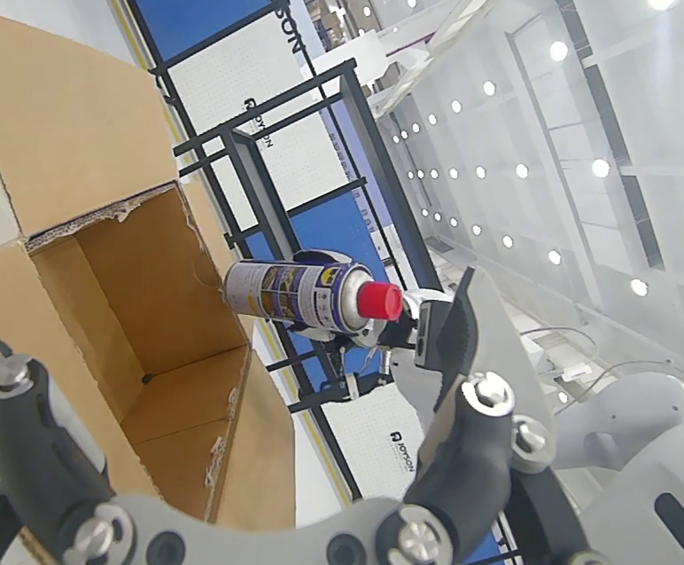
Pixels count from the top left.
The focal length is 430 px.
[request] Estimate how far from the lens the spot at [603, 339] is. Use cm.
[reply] 584.5 cm.
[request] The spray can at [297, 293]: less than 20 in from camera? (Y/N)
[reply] Y.
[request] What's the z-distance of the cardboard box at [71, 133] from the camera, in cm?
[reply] 23.7 cm.
